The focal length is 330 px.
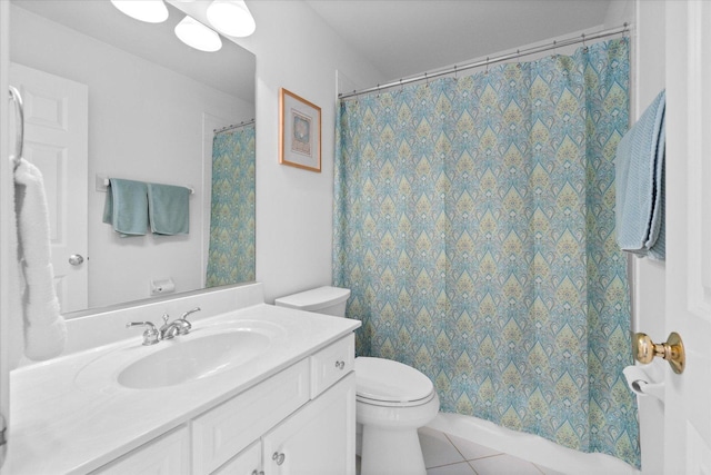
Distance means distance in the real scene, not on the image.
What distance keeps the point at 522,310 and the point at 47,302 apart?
1769mm

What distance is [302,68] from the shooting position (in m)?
1.86

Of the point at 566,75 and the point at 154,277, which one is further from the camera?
the point at 566,75

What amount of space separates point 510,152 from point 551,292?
28.1 inches

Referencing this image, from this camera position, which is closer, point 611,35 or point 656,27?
point 656,27

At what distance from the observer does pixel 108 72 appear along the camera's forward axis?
1.04m

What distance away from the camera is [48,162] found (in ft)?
2.97

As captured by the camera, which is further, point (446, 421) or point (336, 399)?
point (446, 421)

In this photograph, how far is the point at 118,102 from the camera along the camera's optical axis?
106cm

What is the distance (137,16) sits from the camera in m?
1.11

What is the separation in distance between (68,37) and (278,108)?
0.85 m

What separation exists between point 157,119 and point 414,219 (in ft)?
4.36

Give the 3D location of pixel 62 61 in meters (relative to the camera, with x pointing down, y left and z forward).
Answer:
(-0.50, 0.84, 0.94)

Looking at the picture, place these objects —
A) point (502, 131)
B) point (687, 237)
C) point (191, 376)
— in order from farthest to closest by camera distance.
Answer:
point (502, 131)
point (191, 376)
point (687, 237)

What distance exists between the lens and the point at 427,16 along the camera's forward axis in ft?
6.54

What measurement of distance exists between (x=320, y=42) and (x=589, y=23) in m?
1.72

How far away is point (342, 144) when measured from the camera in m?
2.15

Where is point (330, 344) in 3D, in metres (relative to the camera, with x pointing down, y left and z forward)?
(0.37, 0.09, 1.13)

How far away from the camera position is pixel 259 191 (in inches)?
62.5

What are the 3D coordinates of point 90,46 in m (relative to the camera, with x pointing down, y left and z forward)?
(-0.58, 0.81, 1.00)

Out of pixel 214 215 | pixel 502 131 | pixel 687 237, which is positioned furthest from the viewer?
pixel 502 131

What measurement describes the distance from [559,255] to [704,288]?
1.16m

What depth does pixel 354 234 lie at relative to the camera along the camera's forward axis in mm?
2111
